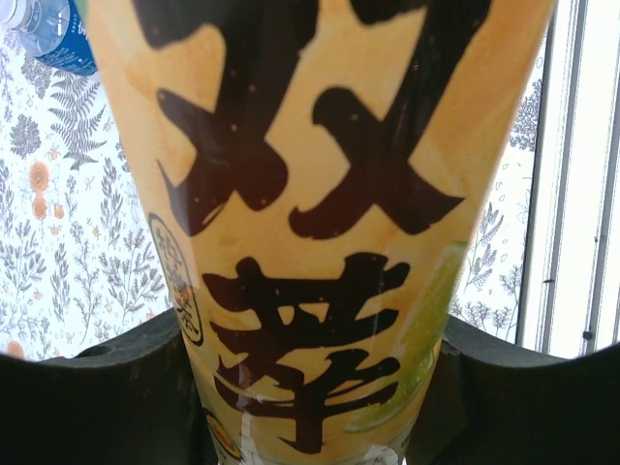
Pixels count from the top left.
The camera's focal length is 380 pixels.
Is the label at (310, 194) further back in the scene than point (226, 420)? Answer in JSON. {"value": false}
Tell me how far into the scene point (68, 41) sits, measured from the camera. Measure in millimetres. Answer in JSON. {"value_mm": 311}
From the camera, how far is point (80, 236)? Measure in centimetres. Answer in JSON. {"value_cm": 48.1}
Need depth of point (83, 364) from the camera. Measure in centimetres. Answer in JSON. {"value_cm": 6.0}
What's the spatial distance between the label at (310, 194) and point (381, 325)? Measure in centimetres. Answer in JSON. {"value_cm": 2.8}
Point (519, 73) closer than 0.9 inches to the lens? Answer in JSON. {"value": false}
